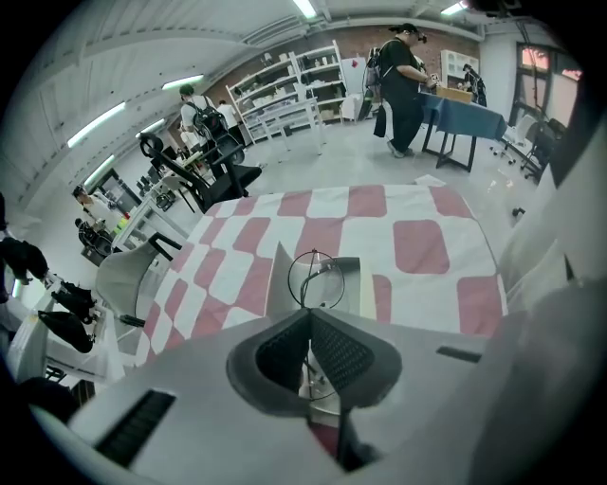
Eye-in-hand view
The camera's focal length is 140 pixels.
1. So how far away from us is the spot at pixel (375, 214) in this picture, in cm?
20.8
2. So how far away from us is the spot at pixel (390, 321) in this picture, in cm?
12.5
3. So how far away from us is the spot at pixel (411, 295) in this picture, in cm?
13.2
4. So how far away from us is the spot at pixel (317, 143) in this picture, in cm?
186.4
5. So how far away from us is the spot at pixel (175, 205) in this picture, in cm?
292.3
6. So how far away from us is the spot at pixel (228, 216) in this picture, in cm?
32.8
